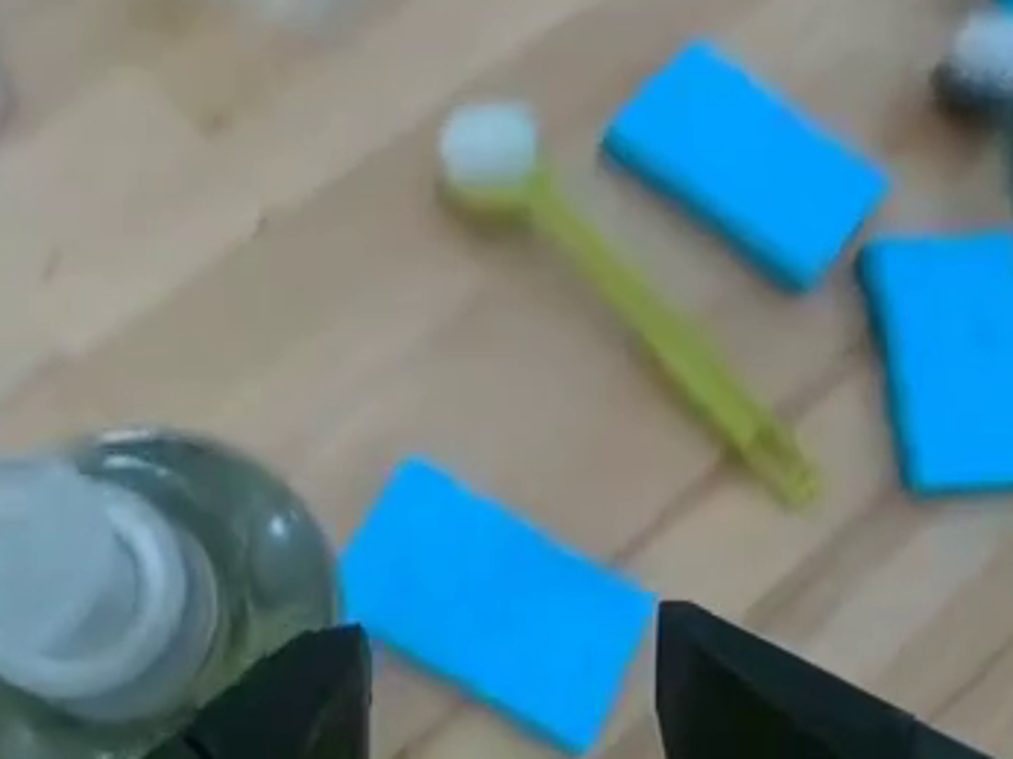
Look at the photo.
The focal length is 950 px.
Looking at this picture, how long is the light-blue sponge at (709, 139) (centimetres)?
10.3 cm

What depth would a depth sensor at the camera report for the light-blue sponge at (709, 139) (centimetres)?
38.4 cm

